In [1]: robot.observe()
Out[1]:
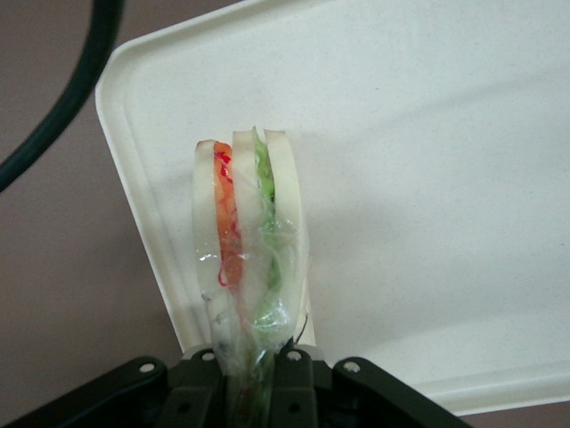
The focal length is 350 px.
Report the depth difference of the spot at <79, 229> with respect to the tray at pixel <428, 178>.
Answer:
about 1.2 in
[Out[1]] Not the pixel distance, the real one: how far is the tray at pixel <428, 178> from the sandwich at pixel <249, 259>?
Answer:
about 5.0 in
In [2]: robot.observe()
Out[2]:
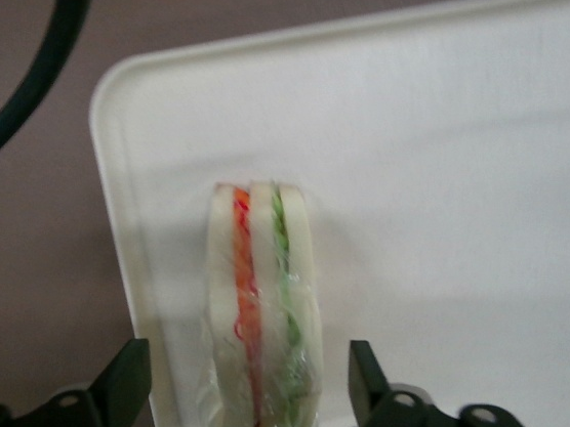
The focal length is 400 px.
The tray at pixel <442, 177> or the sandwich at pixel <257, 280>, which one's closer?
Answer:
the sandwich
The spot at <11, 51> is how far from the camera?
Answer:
about 8.7 in
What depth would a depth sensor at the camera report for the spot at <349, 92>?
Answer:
about 8.2 in
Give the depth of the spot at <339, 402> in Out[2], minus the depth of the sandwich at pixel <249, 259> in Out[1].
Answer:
4.4 in
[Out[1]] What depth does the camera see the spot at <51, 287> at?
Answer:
about 9.5 in
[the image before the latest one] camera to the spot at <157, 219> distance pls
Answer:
about 8.6 in
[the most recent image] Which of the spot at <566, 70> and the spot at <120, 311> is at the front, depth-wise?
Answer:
the spot at <566, 70>
